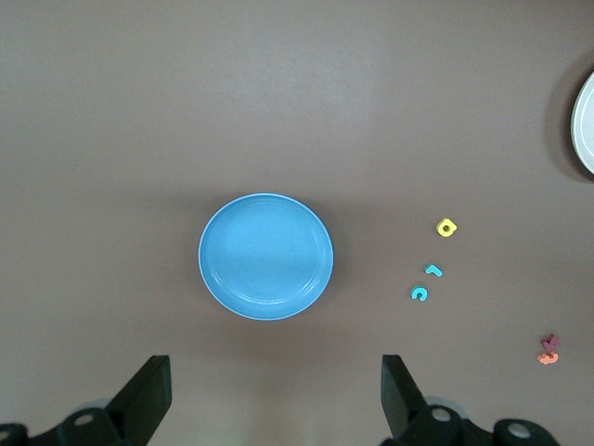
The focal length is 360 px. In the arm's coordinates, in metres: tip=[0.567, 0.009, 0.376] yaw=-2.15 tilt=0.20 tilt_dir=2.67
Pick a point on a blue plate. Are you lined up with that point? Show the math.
Blue plate: at (264, 251)
Going straight down, the gripper lands at: (286, 200)
Error right in the image ≈ -0.035 m
Error up in the image ≈ -0.083 m
Image right, in the arm's axes = (cos(yaw), sin(yaw)) = (cos(-2.15), sin(-2.15)) = (-0.547, -0.837)
Image up, in the arm's axes = (-sin(yaw), cos(yaw)) = (0.837, -0.547)
Move = error right × image right + error up × image up = -0.035 × (-0.547, -0.837) + (-0.083) × (0.837, -0.547) = (-0.050, 0.075) m
Goal = tip + move = (0.567, 0.009) + (-0.050, 0.075) = (0.517, 0.084) m
Distance to move = √((-0.050)² + 0.075²) = 0.090 m
Lined up (within 0.02 m)? 0.090 ≥ 0.02, so no
